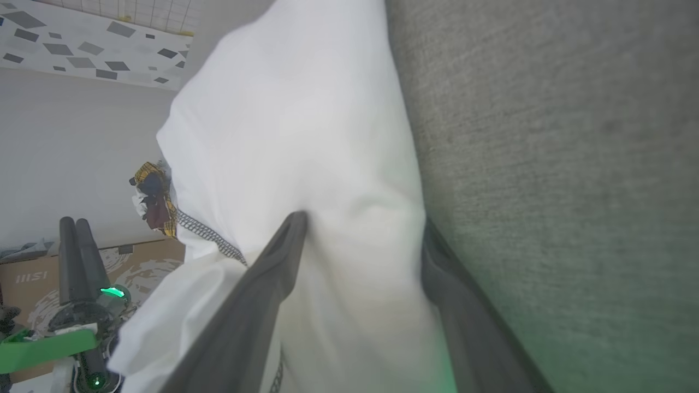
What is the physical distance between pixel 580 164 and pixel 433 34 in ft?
0.199

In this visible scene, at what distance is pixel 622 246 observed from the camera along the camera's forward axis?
0.208 feet

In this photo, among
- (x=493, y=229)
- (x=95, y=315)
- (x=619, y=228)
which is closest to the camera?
(x=619, y=228)

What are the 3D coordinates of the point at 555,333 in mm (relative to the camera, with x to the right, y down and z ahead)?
(60, 40, 77)

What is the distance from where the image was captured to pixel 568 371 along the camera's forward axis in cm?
7.5

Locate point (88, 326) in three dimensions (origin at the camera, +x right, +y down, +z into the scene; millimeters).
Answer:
(-246, 123, 240)

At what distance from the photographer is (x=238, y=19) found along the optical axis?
21.2 cm

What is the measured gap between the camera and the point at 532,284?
0.262ft

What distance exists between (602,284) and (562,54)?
0.196 ft

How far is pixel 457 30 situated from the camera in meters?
0.084

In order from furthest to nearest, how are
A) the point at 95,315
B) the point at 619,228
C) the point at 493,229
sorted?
the point at 95,315 → the point at 493,229 → the point at 619,228

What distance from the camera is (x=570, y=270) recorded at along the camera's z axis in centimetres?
7.2

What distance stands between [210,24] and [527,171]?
334 millimetres

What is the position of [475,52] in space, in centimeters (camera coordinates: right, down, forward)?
(3.8, -4.4, 8.1)

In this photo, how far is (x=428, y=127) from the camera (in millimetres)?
97

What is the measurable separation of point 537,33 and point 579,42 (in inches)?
0.40

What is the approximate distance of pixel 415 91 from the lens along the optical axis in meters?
0.099

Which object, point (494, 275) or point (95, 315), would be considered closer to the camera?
point (494, 275)

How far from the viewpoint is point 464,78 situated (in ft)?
0.279

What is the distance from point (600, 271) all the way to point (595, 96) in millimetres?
44

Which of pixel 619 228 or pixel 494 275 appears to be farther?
pixel 494 275

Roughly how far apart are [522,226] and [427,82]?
0.057 m

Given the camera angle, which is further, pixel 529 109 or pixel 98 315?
pixel 98 315
